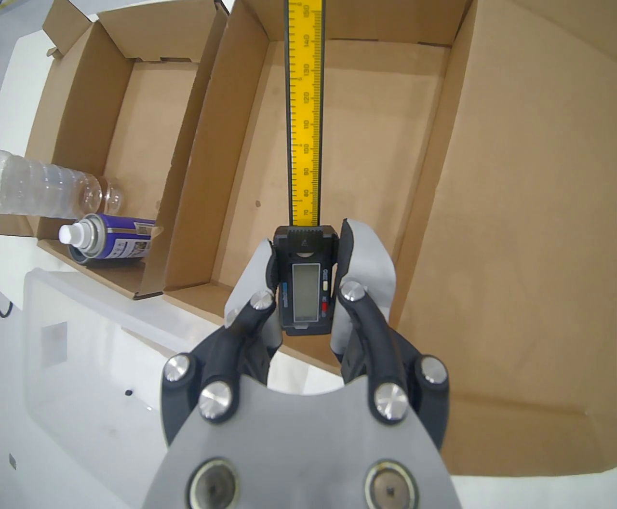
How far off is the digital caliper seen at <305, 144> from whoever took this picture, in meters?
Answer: 0.106 meters.
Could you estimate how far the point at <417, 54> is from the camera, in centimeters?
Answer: 22.2 centimeters.
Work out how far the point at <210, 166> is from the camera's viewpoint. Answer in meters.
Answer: 0.239 meters.
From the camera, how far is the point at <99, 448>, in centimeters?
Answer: 23.0 centimeters.
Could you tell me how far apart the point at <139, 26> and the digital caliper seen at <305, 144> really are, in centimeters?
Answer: 34.6 centimeters.
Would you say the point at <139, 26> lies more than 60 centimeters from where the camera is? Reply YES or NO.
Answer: NO.
